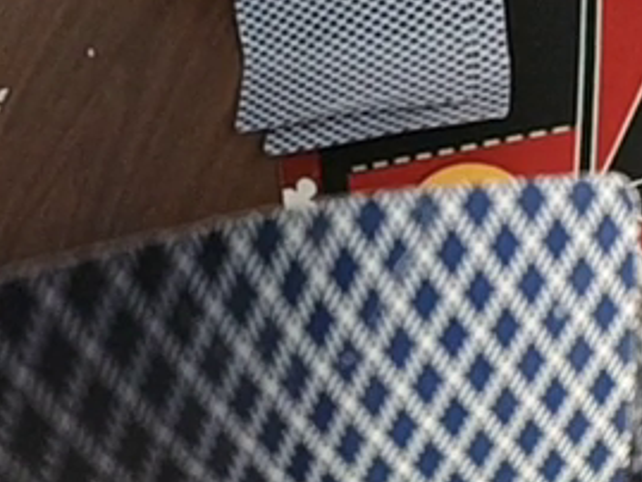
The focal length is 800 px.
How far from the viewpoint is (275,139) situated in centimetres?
27.1

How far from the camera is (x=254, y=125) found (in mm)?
273

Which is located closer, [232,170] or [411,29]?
[411,29]

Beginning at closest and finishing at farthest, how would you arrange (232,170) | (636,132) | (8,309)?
(8,309) → (636,132) → (232,170)

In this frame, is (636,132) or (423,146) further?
(423,146)

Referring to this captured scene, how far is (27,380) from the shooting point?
45mm

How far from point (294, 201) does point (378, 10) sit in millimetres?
71

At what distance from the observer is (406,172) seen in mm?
261

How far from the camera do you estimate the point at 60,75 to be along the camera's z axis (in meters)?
0.329

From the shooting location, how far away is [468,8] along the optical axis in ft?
0.826

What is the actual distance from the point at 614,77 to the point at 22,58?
0.826 ft

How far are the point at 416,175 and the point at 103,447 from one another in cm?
21.9

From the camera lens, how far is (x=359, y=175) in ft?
0.880

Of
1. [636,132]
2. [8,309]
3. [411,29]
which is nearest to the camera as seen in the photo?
[8,309]

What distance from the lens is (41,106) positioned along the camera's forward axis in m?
0.333

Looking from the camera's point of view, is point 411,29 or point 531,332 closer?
point 531,332

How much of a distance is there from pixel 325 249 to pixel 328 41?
23.2cm

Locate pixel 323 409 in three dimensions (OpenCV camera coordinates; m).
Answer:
(0.000, 0.011, 0.053)

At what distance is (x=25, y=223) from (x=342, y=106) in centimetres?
15.8

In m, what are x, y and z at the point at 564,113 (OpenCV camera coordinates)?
(0.077, -0.040, 0.242)

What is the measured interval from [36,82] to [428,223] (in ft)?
1.047

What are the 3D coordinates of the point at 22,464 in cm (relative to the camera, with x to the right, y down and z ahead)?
(-1.8, 1.4, 4.6)

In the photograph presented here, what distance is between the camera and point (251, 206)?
28.7 centimetres
